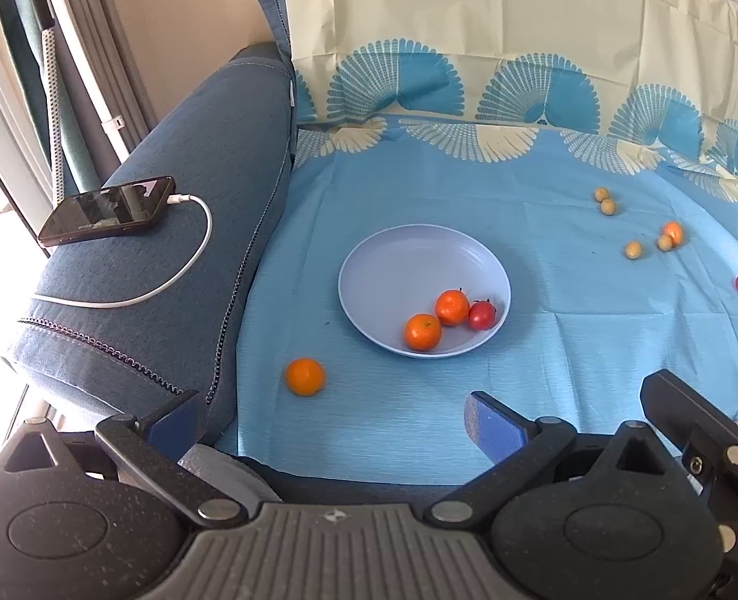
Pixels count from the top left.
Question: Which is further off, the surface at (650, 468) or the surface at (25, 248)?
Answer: The surface at (25, 248)

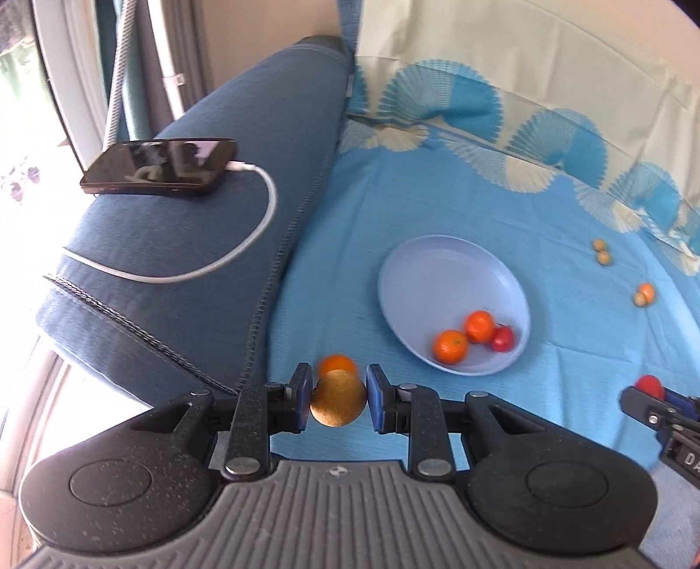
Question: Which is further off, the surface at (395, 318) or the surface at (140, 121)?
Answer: The surface at (140, 121)

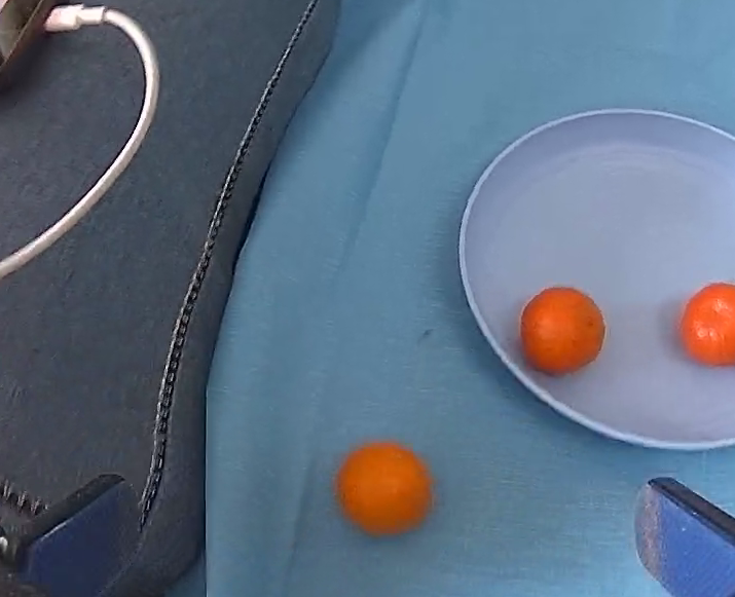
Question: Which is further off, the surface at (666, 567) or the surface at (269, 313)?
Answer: The surface at (269, 313)

